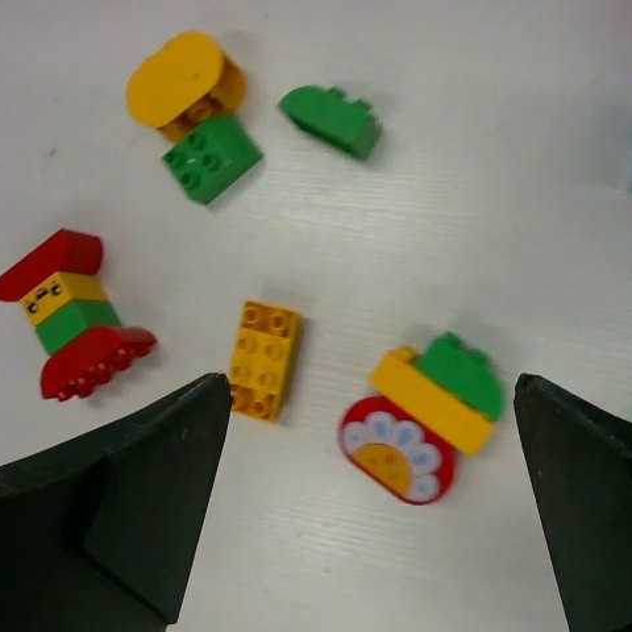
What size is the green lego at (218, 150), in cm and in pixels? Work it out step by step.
True span ≈ 4.7 cm
Endpoints: (180, 183), (243, 131)
Apparent span = √((243 - 180)² + (183 - 131)²) = 82 px
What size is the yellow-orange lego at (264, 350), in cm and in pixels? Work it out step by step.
True span ≈ 6.1 cm
Endpoints: (250, 415), (275, 305)
Apparent span = √((275 - 250)² + (415 - 305)²) = 113 px
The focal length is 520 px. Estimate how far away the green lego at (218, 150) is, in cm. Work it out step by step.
Depth = focal length × true span / apparent span = 520 × 4.7 / 82 = 29.8 cm
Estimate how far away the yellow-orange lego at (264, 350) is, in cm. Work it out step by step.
Depth = focal length × true span / apparent span = 520 × 6.1 / 113 = 28.1 cm
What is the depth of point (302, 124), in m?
0.278
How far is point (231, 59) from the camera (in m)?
0.294
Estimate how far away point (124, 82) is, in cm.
32.5
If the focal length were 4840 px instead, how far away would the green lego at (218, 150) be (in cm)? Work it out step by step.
Depth = focal length × true span / apparent span = 4840 × 4.7 / 82 = 277.4 cm
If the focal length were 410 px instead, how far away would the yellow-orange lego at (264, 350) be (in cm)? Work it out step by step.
Depth = focal length × true span / apparent span = 410 × 6.1 / 113 = 22.1 cm
